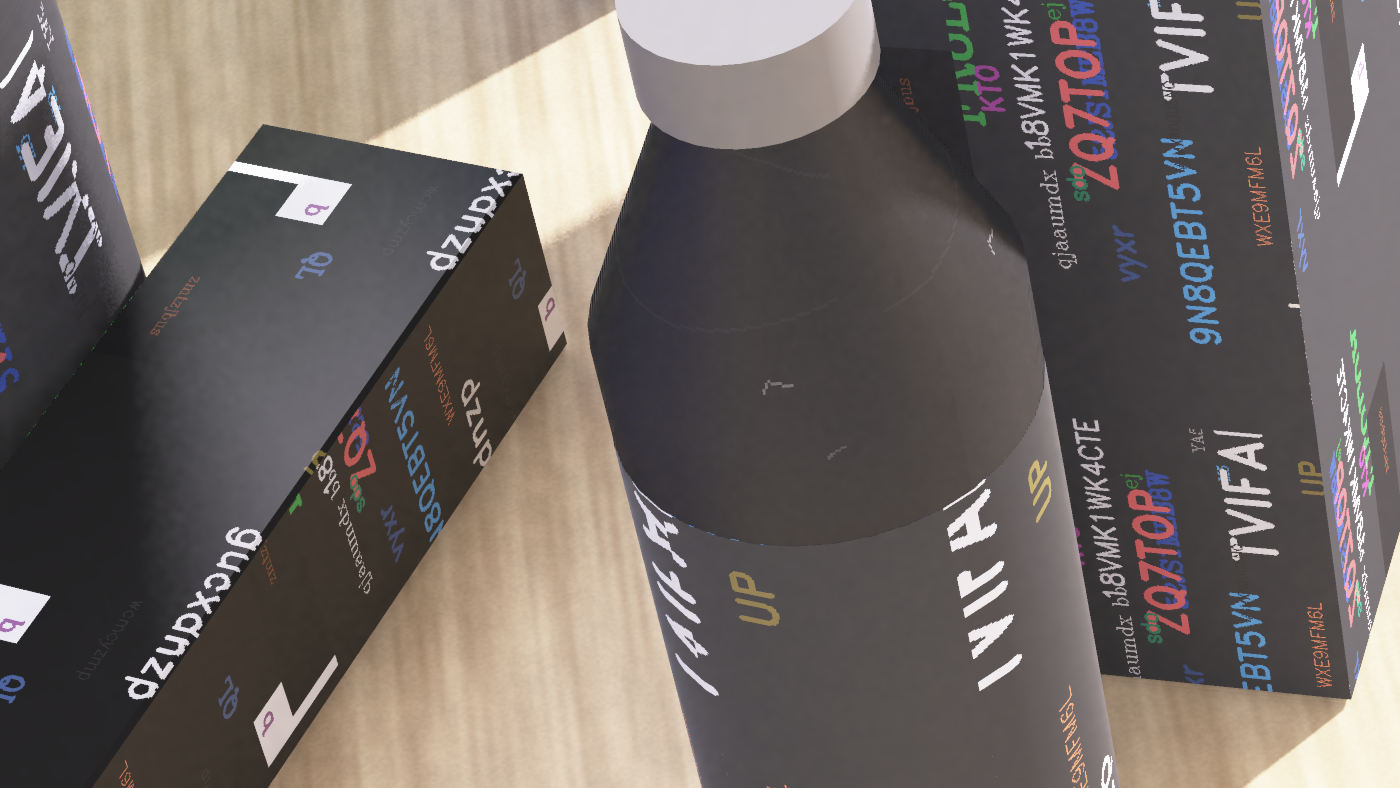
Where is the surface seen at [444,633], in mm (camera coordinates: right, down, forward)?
(-38, 36, 794)

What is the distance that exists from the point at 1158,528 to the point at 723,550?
0.10 m

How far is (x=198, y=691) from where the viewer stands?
0.75 meters

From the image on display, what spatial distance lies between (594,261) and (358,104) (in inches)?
2.48

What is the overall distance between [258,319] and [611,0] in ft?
0.42

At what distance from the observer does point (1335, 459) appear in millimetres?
729

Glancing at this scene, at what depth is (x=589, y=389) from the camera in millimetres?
828

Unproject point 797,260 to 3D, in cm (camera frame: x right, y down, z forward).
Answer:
(1.2, -1.6, 63.3)

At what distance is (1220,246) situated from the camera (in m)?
0.70

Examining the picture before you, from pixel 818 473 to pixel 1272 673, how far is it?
0.430 ft

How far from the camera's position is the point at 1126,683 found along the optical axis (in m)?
0.76

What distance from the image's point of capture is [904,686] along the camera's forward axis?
670 mm

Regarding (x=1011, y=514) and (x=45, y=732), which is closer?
(x=1011, y=514)

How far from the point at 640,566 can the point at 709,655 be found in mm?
121

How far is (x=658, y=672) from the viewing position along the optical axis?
78.0 cm

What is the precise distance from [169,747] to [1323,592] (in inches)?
6.45

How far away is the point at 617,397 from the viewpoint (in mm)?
654

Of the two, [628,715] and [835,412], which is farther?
[628,715]

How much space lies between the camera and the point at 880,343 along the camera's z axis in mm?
638

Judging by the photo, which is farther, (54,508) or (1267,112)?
(54,508)

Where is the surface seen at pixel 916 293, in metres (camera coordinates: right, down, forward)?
(0.026, -0.012, 0.639)
